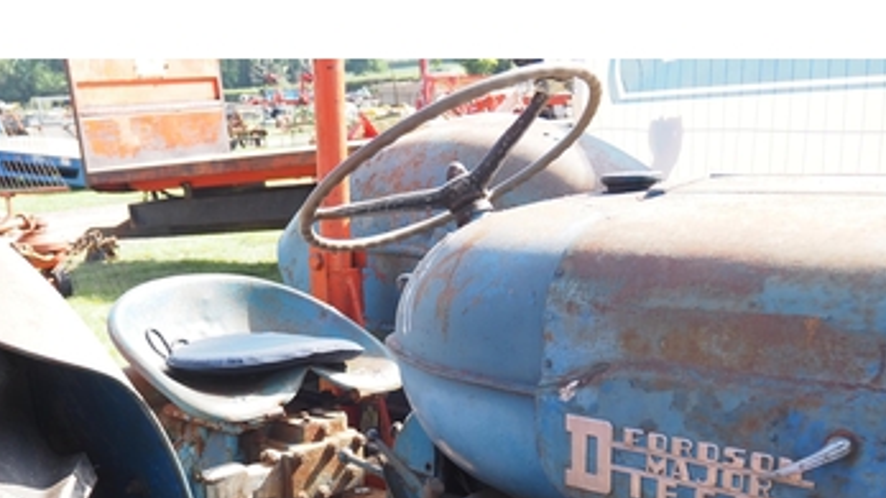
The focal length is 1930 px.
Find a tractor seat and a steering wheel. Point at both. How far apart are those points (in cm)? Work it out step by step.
Tractor seat: pixel (243, 346), depth ≈ 303.4 cm
Steering wheel: pixel (460, 180), depth ≈ 252.5 cm
Gap in the image plane ≈ 35.9 cm
Depth gap = 303.4 - 252.5 = 50.9 cm
Total distance = sqrt(gap in the image plane^2 + depth gap^2) = sqrt(35.9^2 + 50.9^2) = 62.3 cm
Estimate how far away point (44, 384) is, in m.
2.31
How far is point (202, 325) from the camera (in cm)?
317.8
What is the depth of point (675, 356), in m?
1.98
